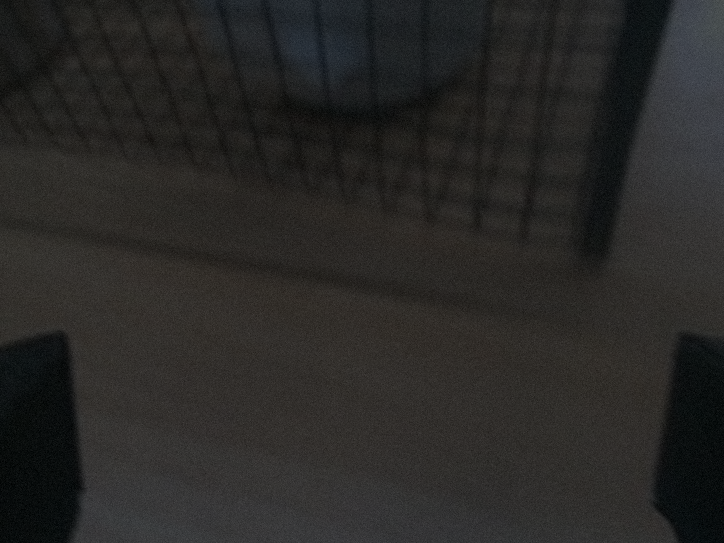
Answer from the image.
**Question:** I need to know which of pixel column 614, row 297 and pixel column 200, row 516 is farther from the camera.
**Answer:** pixel column 614, row 297

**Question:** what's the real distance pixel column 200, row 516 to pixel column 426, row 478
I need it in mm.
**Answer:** roughly 52 mm

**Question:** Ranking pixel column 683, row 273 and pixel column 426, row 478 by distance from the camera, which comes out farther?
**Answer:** pixel column 683, row 273

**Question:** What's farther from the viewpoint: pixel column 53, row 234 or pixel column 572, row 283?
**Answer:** pixel column 53, row 234

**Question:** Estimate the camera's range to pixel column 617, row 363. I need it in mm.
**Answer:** roughly 184 mm

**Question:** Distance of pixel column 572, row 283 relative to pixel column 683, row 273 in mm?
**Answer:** roughly 28 mm

